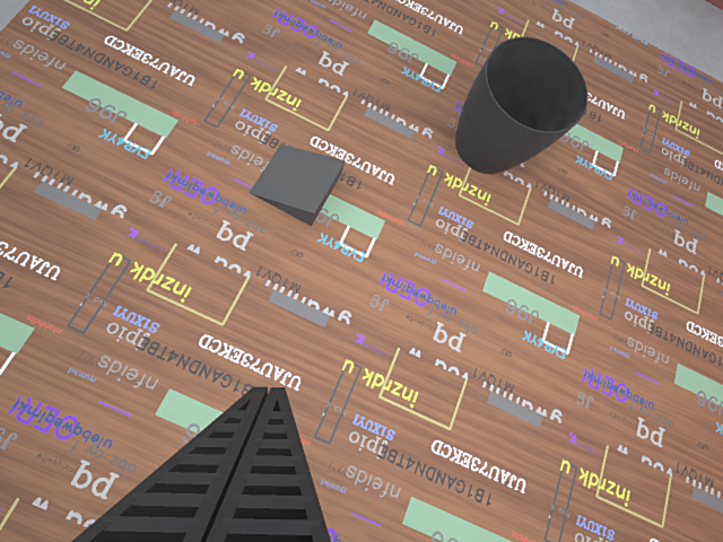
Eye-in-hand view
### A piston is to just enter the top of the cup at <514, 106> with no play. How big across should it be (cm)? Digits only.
9.0

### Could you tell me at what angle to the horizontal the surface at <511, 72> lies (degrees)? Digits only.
84

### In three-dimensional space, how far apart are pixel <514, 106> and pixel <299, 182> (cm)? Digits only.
23.0

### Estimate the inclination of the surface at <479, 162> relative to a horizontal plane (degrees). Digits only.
76

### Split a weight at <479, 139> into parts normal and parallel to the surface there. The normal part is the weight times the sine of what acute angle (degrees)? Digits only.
7

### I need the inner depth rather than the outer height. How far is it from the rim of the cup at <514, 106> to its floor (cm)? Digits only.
9.2

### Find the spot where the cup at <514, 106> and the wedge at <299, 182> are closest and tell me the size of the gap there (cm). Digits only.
11.4

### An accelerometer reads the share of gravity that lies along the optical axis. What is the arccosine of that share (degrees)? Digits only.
19

